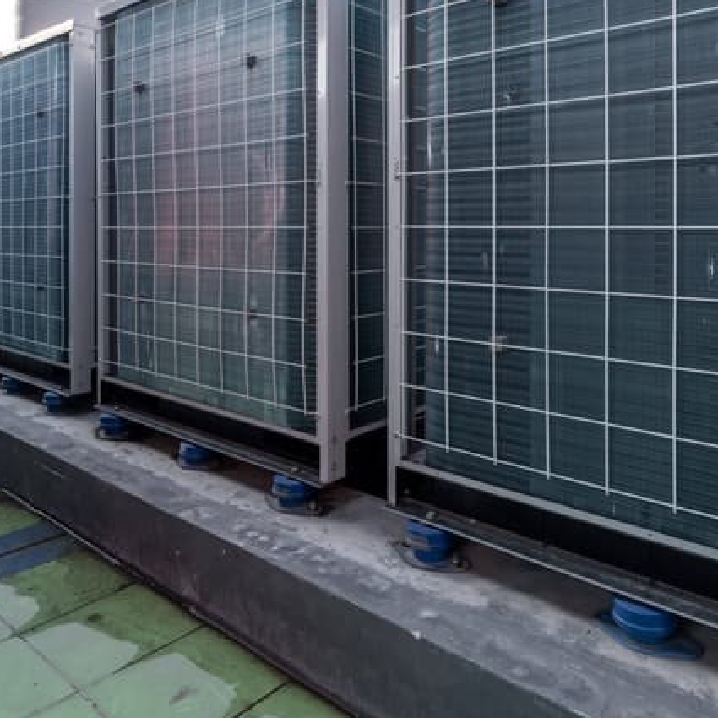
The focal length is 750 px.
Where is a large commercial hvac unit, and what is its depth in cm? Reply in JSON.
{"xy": [250, 186], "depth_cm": 239.6}
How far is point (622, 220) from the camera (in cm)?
167.2
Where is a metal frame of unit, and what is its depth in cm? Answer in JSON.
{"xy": [325, 220], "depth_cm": 219.4}
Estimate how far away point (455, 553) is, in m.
1.975
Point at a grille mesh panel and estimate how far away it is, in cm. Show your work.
Location: (19, 201)
Edges: (19, 350), (22, 53)
Size in the image = √((22 - 19)² + (350 - 53)²) = 297 px
Actual size ≈ 139.2 cm
Distance from the camera = focal length × actual size / size in the image = 750 × 139.2 / 297 = 351.5 cm
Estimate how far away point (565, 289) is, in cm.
175.7
